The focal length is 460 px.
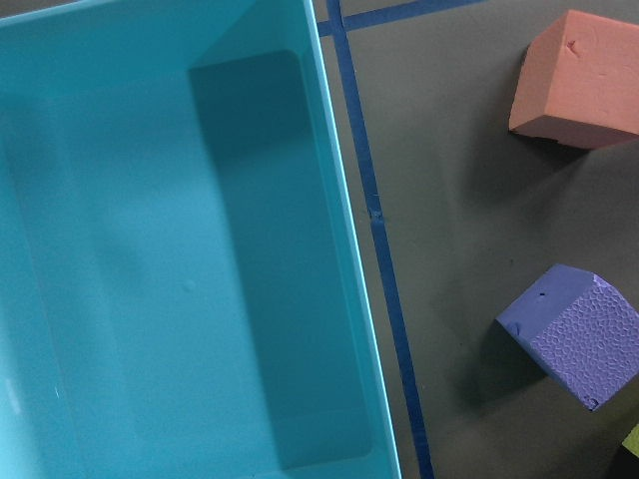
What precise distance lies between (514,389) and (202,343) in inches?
9.19

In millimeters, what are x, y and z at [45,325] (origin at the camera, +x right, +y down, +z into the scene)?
(-203, 62, 343)

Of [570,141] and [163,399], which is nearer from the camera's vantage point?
[570,141]

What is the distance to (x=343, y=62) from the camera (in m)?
0.324

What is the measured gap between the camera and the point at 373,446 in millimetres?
348

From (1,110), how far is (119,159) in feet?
0.297

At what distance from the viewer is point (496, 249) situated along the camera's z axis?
0.334 meters

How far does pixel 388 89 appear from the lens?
0.325m

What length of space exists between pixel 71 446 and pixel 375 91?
34.6 cm

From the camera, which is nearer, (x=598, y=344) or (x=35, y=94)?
(x=598, y=344)

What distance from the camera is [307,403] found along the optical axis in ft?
1.137

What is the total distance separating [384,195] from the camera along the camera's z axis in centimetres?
33.2

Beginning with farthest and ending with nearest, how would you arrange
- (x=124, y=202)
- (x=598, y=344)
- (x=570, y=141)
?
(x=124, y=202), (x=570, y=141), (x=598, y=344)

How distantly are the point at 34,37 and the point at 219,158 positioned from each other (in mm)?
128

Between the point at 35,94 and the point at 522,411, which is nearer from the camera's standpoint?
the point at 35,94

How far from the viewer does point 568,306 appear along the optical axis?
11.11 inches

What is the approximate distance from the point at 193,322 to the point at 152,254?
0.058 metres

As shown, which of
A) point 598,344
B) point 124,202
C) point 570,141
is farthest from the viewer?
point 124,202

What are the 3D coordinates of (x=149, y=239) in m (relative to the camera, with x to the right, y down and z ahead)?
(-0.124, -0.002, 0.337)

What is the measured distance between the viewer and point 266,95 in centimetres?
32.7

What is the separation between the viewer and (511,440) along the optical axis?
0.347 meters

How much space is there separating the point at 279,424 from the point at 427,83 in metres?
0.271

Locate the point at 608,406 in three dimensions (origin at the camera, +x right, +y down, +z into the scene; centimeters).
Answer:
(21.4, 12.2, 34.3)
